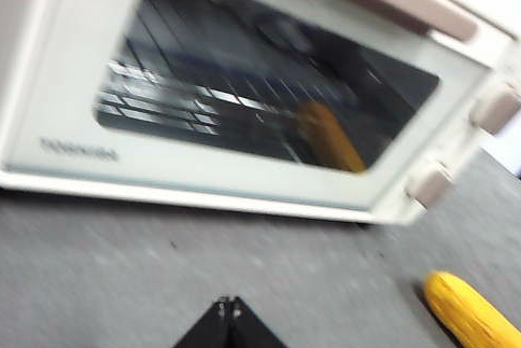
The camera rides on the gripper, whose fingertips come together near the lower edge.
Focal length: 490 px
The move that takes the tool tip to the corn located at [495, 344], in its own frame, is 7.7 in right, 5.7 in down and 8.0 in forward.
